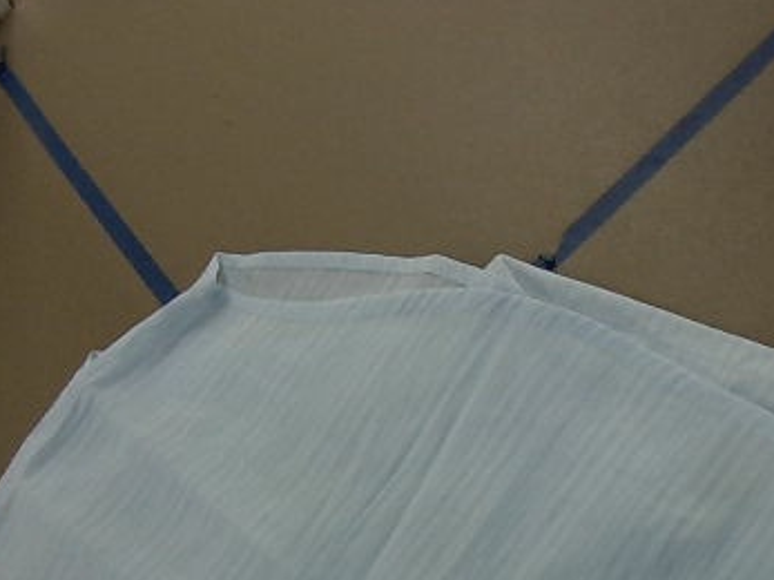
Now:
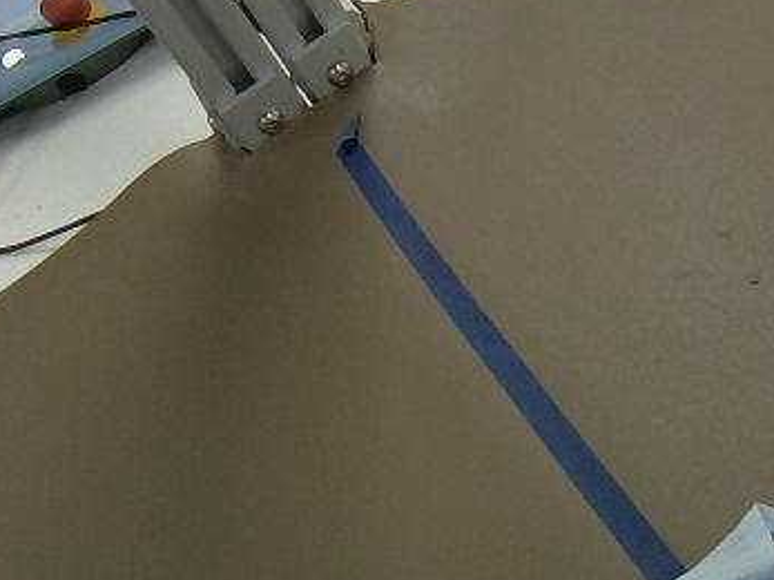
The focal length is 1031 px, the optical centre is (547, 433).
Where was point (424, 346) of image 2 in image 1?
[45, 192]
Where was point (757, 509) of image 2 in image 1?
[216, 255]
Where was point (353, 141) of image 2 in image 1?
[1, 64]
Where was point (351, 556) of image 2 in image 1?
[3, 322]
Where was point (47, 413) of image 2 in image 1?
out of view
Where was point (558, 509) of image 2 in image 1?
[114, 273]
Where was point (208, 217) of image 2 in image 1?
out of view
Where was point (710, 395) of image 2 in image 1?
[198, 195]
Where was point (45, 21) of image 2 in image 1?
out of view
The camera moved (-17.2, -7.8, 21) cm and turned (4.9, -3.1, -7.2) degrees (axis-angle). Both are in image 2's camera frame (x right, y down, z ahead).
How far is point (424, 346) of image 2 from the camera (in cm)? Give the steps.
Same point in image 1: (45, 192)
Lens distortion: small
With the camera's turn undone = (45, 192) rotated by (-4.9, 3.1, 7.2) degrees = (148, 233)
Shift in x = 148 − 424 = -276 px
Pixels from centre = 148 − 547 = -399 px
Depth = (focal length × move right − pixels from centre × move ahead) / shift = (1031 × (-17.2) − (-399) × 21) / (-276) = (-17733.2 − (-8379)) / (-276) = -9354.2 / (-276) = 33.9 cm
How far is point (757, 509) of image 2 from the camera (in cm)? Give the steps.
Same point in image 1: (216, 255)
Lens distortion: small
With the camera's turn undone = (216, 255) rotated by (-4.9, 3.1, 7.2) degrees = (299, 311)
Shift in x = 299 − 757 = -458 px
Pixels from centre = 299 − 547 = -248 px
Depth = (focal length × move right − pixels from centre × move ahead) / shift = (1031 × (-17.2) − (-248) × 21) / (-458) = (-17733.2 − (-5208)) / (-458) = -12525.2 / (-458) = 27.3 cm
